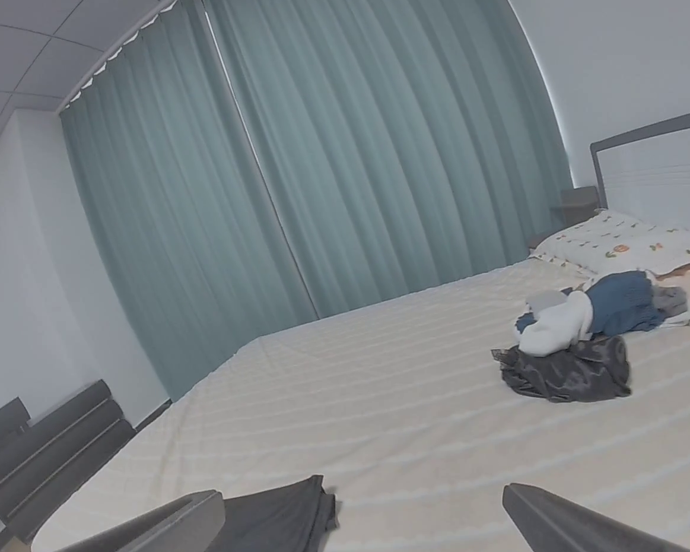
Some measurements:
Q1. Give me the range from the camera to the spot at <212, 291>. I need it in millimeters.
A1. 2077 millimeters.

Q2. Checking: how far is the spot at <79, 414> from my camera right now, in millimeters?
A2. 1624 millimeters.

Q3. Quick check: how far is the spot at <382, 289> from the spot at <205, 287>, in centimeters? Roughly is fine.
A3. 123 centimeters.

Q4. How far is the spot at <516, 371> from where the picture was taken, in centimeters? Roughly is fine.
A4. 50 centimeters.

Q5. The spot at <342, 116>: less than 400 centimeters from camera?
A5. Yes.

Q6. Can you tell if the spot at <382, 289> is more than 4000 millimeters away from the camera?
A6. No.

